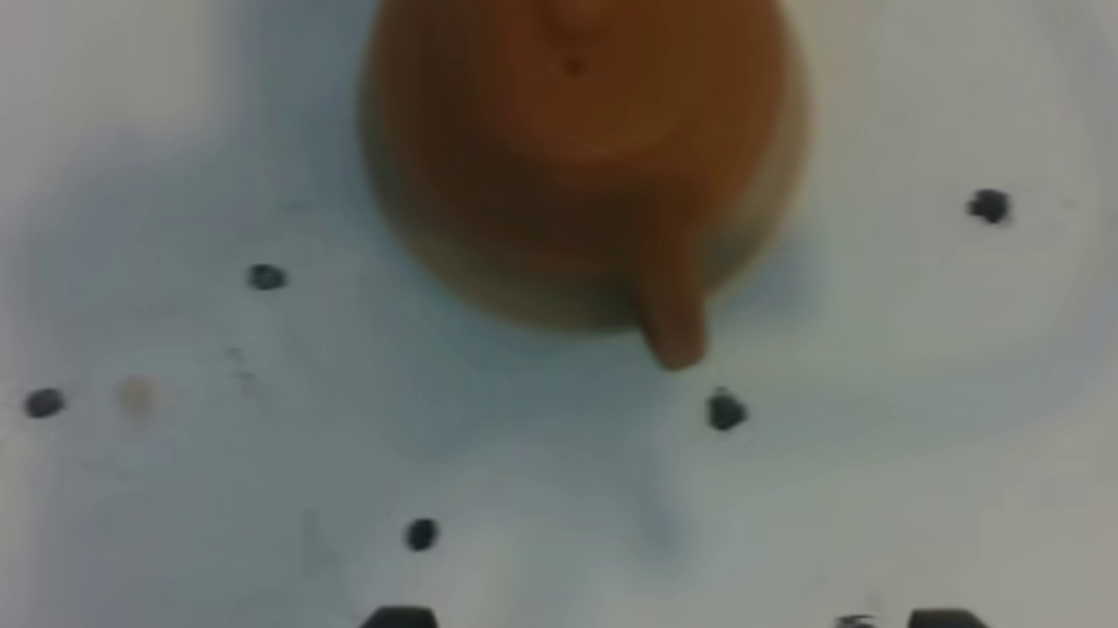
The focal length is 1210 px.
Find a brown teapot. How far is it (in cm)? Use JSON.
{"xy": [581, 53], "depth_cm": 23.1}
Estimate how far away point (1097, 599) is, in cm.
28.7
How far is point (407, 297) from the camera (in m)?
0.297
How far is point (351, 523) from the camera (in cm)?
29.0
